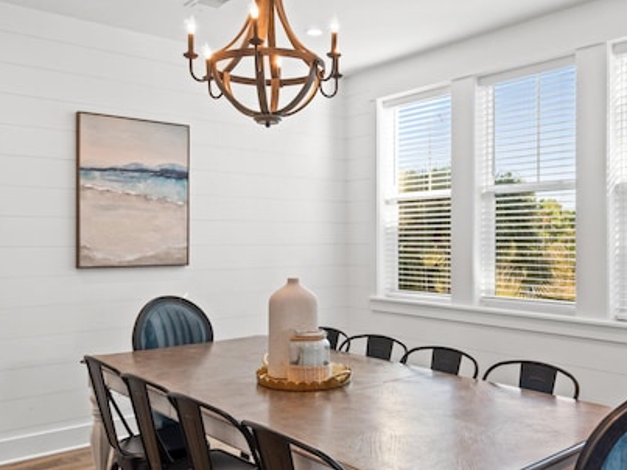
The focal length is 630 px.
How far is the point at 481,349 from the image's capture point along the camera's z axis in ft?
14.3

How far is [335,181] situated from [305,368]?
10.5 feet

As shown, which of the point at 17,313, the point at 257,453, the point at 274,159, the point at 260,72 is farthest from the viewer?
the point at 274,159

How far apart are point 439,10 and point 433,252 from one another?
186cm

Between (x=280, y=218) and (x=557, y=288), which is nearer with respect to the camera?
(x=557, y=288)

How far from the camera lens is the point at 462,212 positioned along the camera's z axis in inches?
180

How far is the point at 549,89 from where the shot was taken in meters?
4.05

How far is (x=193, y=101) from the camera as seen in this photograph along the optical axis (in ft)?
15.4

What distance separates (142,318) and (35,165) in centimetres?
130

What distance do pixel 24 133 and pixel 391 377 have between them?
2.81 m

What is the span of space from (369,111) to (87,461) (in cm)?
340

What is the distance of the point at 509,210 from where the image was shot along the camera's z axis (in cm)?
434

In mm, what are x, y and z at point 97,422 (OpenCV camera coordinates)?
(-1024, 891, 3025)

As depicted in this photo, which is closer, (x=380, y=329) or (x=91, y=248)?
(x=91, y=248)

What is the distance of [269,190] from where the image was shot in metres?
5.11

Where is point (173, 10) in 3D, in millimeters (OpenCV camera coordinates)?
(-875, -1411, 4006)

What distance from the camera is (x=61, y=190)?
416cm

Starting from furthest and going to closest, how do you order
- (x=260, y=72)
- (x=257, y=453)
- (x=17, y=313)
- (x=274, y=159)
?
(x=274, y=159)
(x=17, y=313)
(x=260, y=72)
(x=257, y=453)

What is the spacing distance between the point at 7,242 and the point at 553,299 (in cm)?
348

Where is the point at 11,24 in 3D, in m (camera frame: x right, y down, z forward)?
(-1.86, -1.30, 3.99)

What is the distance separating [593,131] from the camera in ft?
12.2

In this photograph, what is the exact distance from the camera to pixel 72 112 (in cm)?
420
